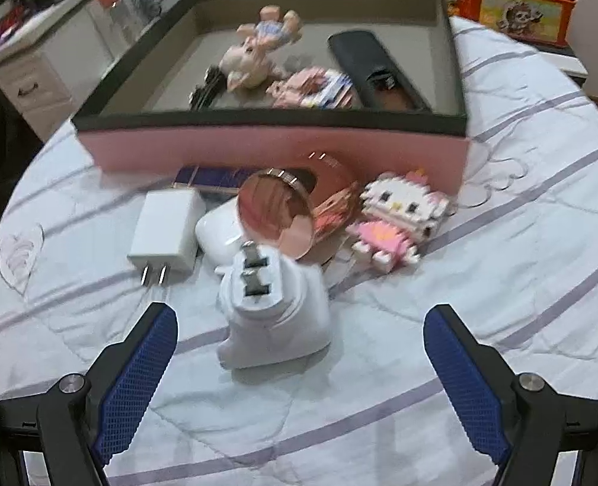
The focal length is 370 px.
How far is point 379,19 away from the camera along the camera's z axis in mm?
324

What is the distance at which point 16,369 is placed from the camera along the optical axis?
19.2 centimetres

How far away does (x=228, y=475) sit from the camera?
0.488ft

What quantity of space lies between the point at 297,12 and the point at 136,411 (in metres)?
0.39

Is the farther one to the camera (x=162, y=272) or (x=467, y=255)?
(x=162, y=272)

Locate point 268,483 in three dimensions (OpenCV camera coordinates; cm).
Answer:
(-1.4, 11.3, 14.4)

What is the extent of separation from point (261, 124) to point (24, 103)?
119.2cm

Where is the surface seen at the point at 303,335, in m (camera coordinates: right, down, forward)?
(0.002, 0.041, 0.160)

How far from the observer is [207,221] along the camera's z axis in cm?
21.2

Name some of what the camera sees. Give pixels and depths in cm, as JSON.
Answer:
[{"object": "pig toy", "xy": [249, 56], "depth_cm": 26.3}, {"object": "flat white charger", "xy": [166, 231], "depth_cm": 21.0}, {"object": "rose-gold cup", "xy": [282, 216], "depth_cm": 17.6}, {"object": "white plug adapter", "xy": [273, 311], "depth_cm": 14.5}, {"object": "striped bed cover", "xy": [365, 429], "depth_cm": 15.1}, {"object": "white rounded case", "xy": [220, 231], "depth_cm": 20.5}]

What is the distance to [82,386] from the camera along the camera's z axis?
0.07m

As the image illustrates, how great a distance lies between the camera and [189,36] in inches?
14.23

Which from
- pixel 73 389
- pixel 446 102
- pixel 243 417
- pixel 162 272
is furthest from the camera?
pixel 446 102

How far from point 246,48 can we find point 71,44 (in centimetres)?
96.7

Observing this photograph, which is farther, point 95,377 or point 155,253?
point 155,253

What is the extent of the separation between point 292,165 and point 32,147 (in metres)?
1.97

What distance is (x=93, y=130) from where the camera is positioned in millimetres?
237

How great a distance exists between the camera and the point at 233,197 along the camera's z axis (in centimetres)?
23.2
